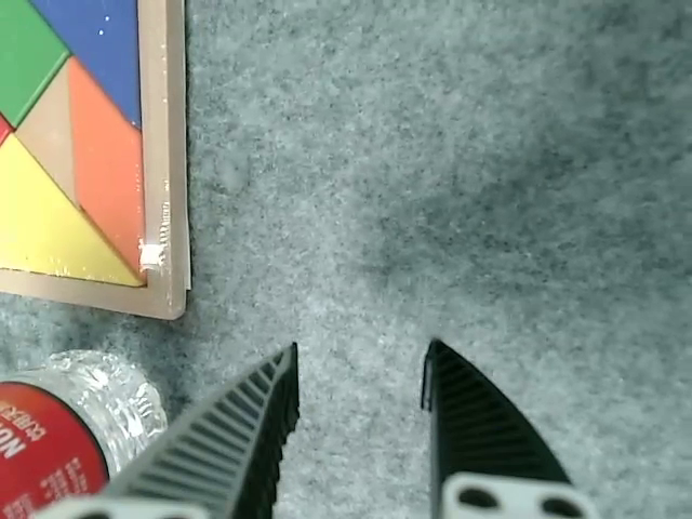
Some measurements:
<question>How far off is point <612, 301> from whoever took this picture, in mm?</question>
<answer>It's roughly 133 millimeters from the lens.</answer>
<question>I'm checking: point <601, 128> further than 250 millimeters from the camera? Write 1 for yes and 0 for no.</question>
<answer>0</answer>
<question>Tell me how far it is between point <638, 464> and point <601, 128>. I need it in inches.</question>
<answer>That's roughly 3.7 inches.</answer>
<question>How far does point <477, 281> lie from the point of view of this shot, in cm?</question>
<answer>Roughly 14.1 centimeters from the viewpoint.</answer>
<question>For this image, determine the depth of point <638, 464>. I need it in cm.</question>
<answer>Roughly 14.0 centimeters from the viewpoint.</answer>
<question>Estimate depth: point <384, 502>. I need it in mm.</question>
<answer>Depth: 164 millimeters.</answer>
